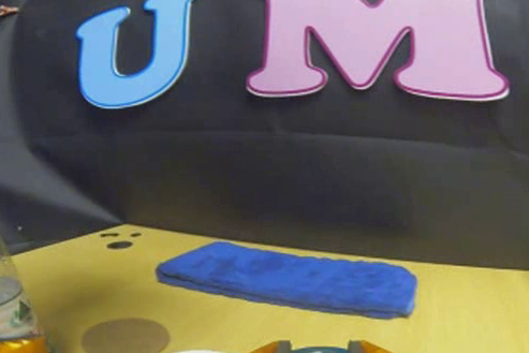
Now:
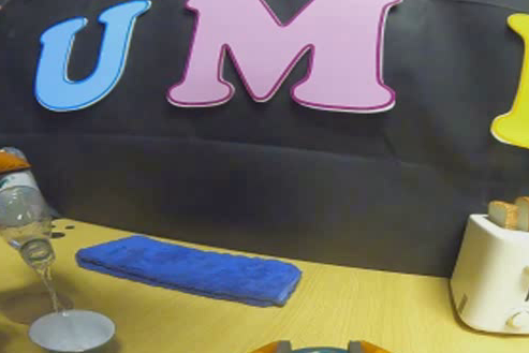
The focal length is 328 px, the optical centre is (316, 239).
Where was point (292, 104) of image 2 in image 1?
[396, 91]
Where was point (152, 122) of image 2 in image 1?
[229, 116]
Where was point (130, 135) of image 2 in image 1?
[203, 130]
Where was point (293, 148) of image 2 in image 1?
[402, 140]
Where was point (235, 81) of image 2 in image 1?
[327, 66]
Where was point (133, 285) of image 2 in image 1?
[233, 302]
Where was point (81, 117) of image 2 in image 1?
[141, 114]
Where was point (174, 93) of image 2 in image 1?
[255, 82]
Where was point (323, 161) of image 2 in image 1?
[436, 154]
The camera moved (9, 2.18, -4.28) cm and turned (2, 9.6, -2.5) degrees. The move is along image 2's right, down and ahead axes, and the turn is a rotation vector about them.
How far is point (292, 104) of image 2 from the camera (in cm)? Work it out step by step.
Same point in image 1: (396, 91)
Lens distortion: too large to triangulate
Depth ≈ 45.7 cm
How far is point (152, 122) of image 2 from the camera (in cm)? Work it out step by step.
Same point in image 1: (229, 116)
Lens distortion: too large to triangulate
Depth ≈ 49.4 cm
